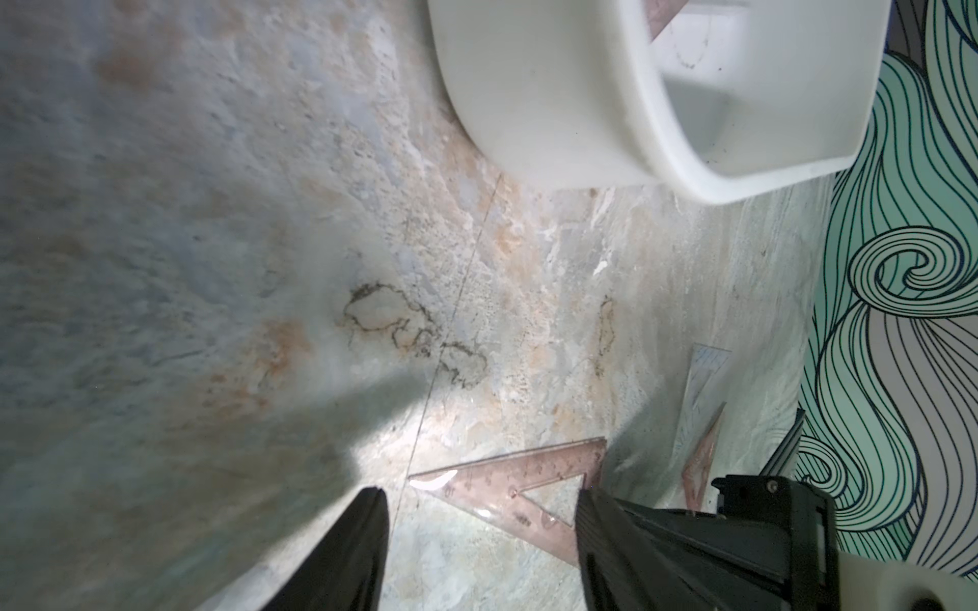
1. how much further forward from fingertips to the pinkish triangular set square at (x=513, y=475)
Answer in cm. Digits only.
3.9
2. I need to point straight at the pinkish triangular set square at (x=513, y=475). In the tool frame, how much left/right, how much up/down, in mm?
right by 13 / down by 37
